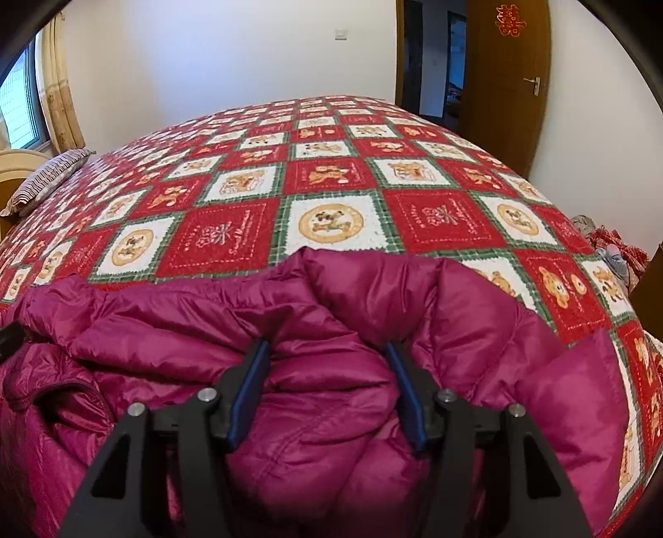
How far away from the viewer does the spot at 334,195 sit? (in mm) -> 221 mm
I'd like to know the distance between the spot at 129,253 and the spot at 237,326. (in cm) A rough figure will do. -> 17 cm
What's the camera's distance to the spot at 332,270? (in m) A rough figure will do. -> 0.11 m
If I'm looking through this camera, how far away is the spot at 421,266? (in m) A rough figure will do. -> 0.11 m
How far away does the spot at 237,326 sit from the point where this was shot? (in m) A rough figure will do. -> 0.11 m
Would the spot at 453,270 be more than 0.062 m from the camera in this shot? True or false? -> true
